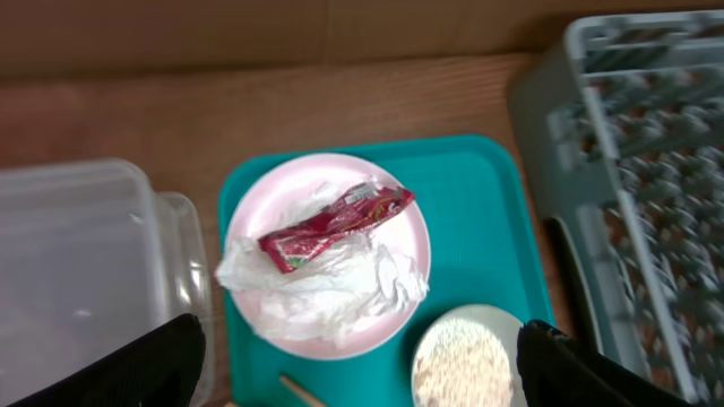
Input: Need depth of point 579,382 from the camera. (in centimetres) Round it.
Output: 7 centimetres
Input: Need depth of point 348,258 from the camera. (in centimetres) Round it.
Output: 33 centimetres
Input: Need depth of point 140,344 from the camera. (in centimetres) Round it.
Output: 7 centimetres
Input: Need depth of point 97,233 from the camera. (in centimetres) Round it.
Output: 33 centimetres
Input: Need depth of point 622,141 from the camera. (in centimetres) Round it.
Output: 41 centimetres
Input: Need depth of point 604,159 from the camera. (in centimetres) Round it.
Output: 31 centimetres
